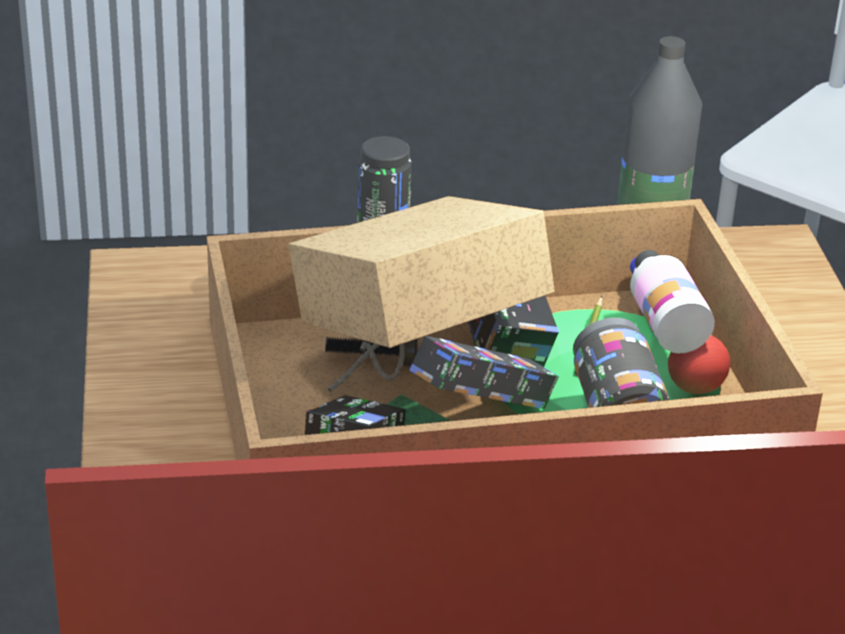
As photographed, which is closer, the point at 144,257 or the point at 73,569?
the point at 73,569

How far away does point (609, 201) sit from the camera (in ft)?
13.075

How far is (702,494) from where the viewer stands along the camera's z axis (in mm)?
1751

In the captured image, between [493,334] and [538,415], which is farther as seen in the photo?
[493,334]

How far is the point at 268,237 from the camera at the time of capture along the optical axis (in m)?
2.165

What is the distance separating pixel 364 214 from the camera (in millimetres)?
2311

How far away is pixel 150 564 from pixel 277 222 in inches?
86.36

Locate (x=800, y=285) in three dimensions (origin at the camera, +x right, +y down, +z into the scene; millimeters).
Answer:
(474, -40, 2343)

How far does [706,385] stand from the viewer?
2081mm

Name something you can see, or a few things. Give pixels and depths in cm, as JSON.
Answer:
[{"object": "jar", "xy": [616, 365], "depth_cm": 199.7}, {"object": "bottle", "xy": [671, 302], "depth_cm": 203.9}]

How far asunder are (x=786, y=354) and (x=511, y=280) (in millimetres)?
306

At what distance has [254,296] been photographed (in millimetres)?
2208

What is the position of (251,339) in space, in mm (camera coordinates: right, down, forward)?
(-201, 27, 2197)

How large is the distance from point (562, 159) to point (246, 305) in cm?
201.4

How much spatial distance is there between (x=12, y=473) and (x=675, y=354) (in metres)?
1.472

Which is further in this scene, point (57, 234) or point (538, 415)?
point (57, 234)

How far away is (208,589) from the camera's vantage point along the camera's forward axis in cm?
174.2

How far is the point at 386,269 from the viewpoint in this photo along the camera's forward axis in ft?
6.295
